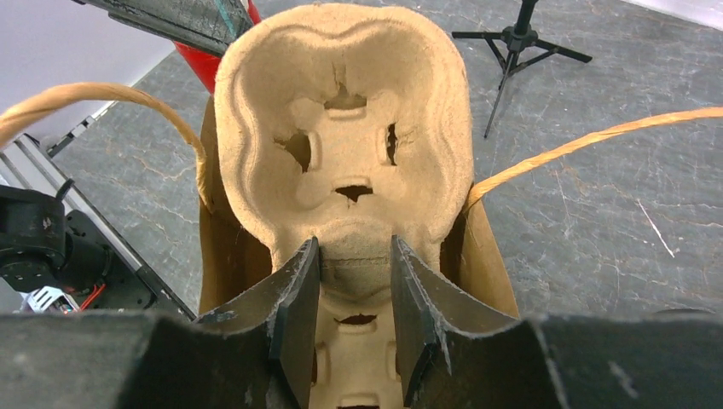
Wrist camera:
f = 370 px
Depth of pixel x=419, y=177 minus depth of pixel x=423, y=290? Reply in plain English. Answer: Roughly 7.3 centimeters.
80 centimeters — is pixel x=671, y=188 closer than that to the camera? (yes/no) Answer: yes
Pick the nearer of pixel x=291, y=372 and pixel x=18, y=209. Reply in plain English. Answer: That's pixel x=291, y=372.
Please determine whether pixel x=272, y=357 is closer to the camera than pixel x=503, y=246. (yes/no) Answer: yes
